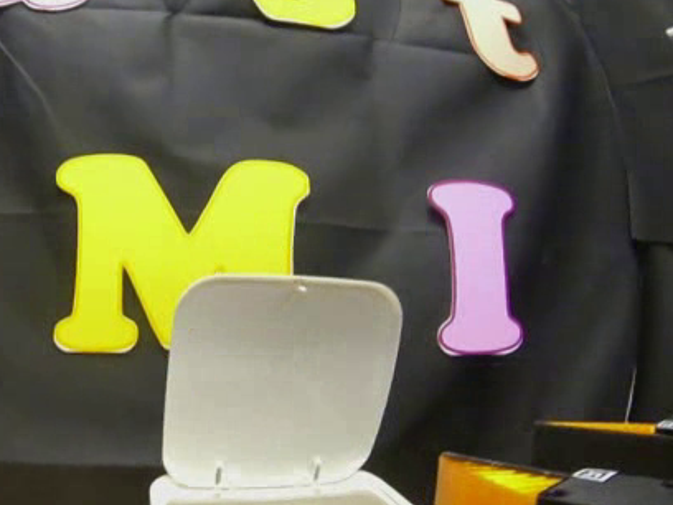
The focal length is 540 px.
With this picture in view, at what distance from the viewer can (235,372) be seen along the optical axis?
33.8 cm

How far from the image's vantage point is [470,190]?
0.842 meters

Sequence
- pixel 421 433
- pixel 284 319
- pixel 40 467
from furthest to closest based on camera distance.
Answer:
1. pixel 421 433
2. pixel 40 467
3. pixel 284 319

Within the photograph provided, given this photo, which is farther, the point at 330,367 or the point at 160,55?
the point at 160,55

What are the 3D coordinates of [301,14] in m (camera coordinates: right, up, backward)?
(-0.014, 0.466, -0.845)

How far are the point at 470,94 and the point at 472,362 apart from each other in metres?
0.500

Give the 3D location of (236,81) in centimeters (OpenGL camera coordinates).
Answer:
(-12.8, 29.8, -77.0)

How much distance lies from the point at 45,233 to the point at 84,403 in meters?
0.258

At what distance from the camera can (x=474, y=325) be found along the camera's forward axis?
2.589 feet

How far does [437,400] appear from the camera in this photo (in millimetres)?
766

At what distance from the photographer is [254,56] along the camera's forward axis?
785 millimetres

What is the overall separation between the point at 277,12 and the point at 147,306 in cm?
59.9

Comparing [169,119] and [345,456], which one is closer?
[345,456]

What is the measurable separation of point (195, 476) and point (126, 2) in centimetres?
75.1

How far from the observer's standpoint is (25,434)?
54.3 cm

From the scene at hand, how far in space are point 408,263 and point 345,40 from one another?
43.8cm

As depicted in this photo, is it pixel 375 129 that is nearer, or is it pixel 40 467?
pixel 40 467

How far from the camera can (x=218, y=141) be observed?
751 mm

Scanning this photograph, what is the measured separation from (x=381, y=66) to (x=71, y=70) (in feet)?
1.688

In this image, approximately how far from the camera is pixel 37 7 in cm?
64.0

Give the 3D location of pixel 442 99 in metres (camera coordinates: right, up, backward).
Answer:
(0.207, 0.297, -0.885)

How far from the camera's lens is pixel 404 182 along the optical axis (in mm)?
845

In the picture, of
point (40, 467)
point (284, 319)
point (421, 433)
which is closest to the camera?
point (284, 319)
